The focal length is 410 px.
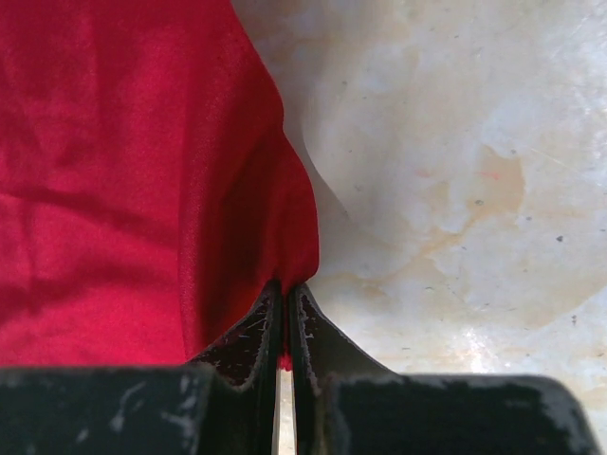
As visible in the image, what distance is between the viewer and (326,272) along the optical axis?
0.143 metres

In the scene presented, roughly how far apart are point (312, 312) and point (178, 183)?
0.239ft

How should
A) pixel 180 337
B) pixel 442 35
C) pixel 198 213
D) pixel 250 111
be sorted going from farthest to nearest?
1. pixel 180 337
2. pixel 198 213
3. pixel 250 111
4. pixel 442 35

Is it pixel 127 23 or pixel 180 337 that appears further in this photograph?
pixel 180 337

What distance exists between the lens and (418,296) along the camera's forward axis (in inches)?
5.38

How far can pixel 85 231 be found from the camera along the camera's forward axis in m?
0.176

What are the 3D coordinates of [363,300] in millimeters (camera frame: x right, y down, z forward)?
(21, 26, 144)

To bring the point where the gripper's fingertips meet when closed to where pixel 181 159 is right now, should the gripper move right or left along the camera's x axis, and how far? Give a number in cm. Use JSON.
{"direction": "left", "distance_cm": 3.7}

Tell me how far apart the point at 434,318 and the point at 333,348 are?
0.067 m

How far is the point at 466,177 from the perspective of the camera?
0.114 m

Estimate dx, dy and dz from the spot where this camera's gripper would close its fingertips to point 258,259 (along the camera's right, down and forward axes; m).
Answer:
(-0.011, -0.010, 0.002)

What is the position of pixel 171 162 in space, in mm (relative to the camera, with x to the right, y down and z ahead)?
(-47, -23, 145)

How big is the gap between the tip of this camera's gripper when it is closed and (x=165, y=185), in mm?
59

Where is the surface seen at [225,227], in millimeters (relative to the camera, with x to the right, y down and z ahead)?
(-28, 0, 146)

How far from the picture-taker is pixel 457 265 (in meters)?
0.127

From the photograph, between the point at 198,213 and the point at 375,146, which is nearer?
the point at 375,146

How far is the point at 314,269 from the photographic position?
143mm

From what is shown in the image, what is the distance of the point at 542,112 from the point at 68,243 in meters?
0.188

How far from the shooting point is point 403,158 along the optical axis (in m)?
0.117

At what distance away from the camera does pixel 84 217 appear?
172 mm

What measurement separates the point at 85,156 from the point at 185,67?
0.061m

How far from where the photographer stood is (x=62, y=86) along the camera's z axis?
14.2 centimetres

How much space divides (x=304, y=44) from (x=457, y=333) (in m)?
0.104

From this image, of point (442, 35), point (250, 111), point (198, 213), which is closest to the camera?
point (442, 35)

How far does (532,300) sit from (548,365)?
0.027 m

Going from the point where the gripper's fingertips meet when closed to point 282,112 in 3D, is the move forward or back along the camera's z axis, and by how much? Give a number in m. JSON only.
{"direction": "back", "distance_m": 0.029}

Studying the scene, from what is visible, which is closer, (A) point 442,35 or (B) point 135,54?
(A) point 442,35
